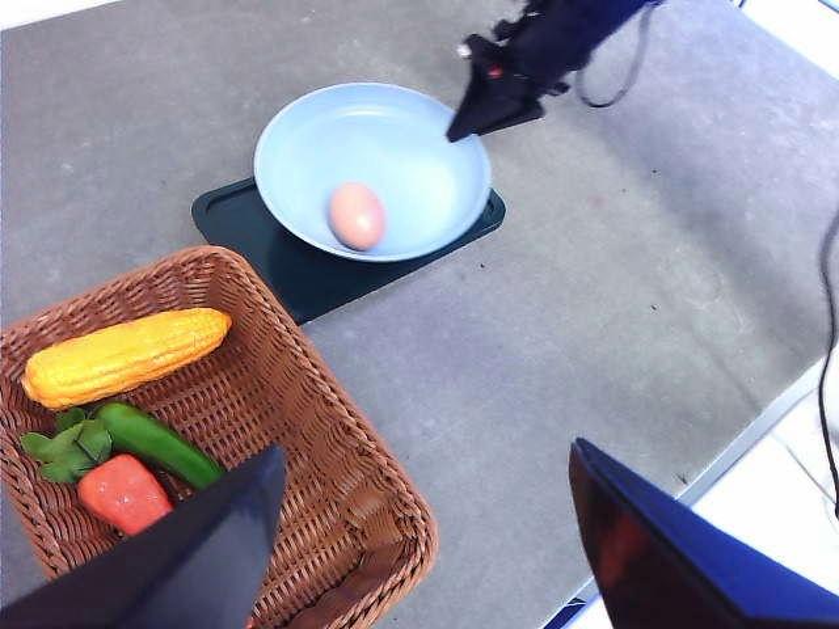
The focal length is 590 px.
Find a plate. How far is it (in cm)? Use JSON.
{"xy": [374, 134], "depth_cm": 62.2}
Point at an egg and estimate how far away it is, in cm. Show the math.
Location: (357, 212)
Opposite edges: (329, 216), (384, 216)
Size in pixels = 384 − 329 = 55 px
Actual size ≈ 5.0 cm
Depth = focal length × actual size / size in pixels = 590 × 5.0 / 55 = 53.6 cm
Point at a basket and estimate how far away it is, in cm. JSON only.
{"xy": [357, 540], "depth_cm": 41.5}
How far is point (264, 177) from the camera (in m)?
0.54
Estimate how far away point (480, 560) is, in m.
0.43
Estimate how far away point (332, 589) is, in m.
0.40
